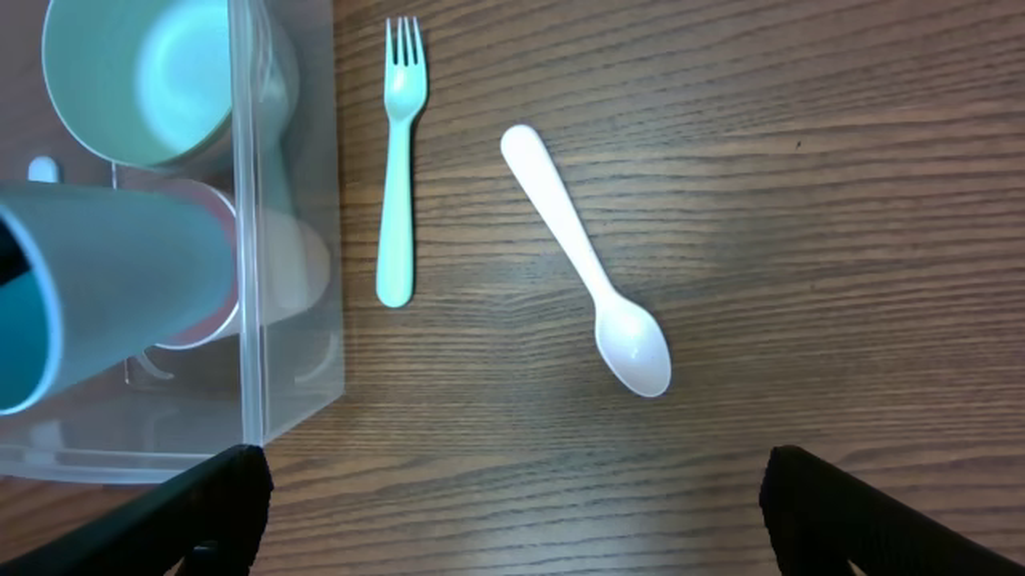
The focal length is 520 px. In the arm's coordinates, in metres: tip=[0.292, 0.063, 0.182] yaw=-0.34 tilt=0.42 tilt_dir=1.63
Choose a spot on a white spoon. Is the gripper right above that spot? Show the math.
White spoon: pixel (628, 333)
Spot straight below the gripper: (570, 336)
Error right in the image: about 0.030 m
Error up in the image: about 0.004 m
Image right, in the arm's axes = (cos(yaw), sin(yaw)) = (cos(-0.34), sin(-0.34)) = (0.943, -0.333)
Image up, in the arm's axes = (-sin(yaw), cos(yaw)) = (0.333, 0.943)
Move = error right * image right + error up * image up = 0.030 * (0.943, -0.333) + 0.004 * (0.333, 0.943) = (0.030, -0.006) m
New position = tip + move = (0.292, 0.063) + (0.030, -0.006) = (0.322, 0.057) m
Length of the move = sqrt(0.030^2 + (-0.006)^2) = 0.031 m
Lined up (within 0.02 m)? 0.031 >= 0.02, so no
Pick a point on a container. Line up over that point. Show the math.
Container: pixel (180, 402)
Spot straight below the gripper: (570, 336)
Error right in the image: about -0.247 m
Error up in the image: about -0.048 m
Image right, in the arm's axes = (cos(yaw), sin(yaw)) = (cos(-0.34), sin(-0.34)) = (0.943, -0.333)
Image up, in the arm's axes = (-sin(yaw), cos(yaw)) = (0.333, 0.943)
Move = error right * image right + error up * image up = -0.247 * (0.943, -0.333) + (-0.048) * (0.333, 0.943) = (-0.249, 0.037) m
New position = tip + move = (0.292, 0.063) + (-0.249, 0.037) = (0.043, 0.100) m
Length of the move = sqrt((-0.249)^2 + 0.037^2) = 0.252 m
Already lined up (within 0.02 m)? 0.252 >= 0.02, so no
